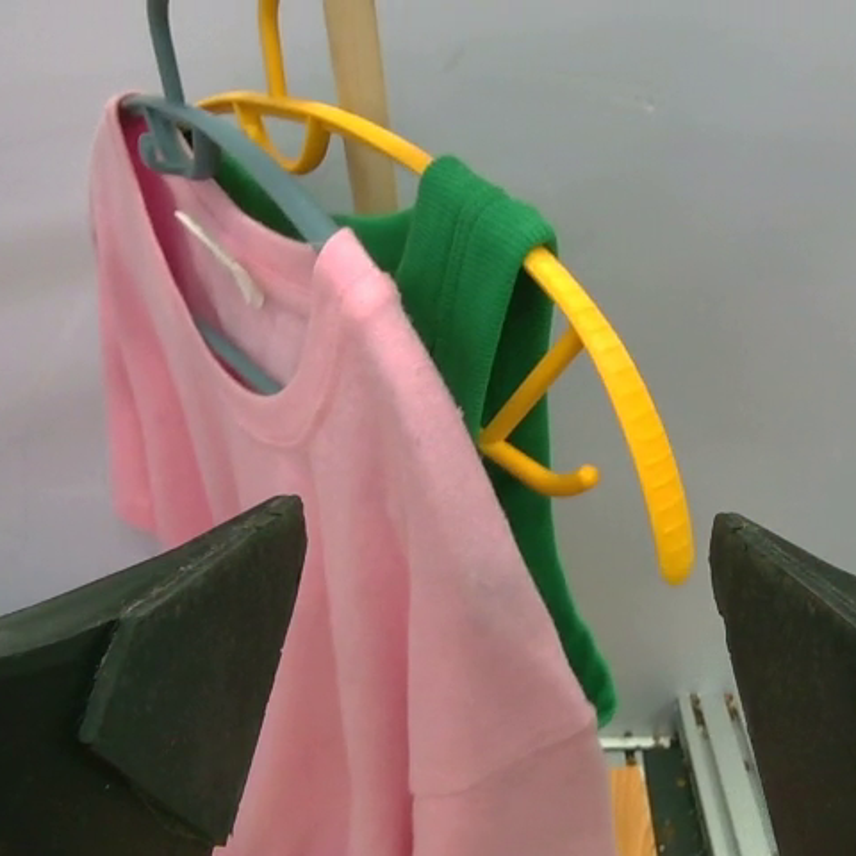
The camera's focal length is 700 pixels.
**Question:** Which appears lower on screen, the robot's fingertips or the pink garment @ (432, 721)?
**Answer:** The pink garment @ (432, 721).

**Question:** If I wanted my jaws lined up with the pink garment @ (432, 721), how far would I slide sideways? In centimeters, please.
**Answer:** 2.0 cm left.

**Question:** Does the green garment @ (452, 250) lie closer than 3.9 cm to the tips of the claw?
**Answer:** No.

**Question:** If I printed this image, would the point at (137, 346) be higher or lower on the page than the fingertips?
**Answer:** Higher.

